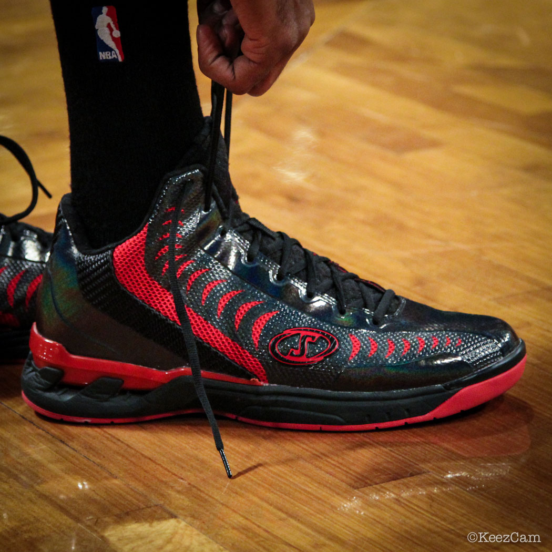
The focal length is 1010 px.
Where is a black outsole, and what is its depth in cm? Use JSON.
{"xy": [234, 400], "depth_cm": 67.1}
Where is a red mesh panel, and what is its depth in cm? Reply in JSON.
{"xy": [141, 276], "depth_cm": 64.7}
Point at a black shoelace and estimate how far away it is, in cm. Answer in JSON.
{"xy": [271, 247], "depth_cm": 67.1}
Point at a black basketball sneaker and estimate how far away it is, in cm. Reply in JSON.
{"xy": [242, 325], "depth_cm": 65.9}
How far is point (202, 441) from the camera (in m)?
0.664
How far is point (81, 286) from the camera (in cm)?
65.4
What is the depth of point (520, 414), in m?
0.682
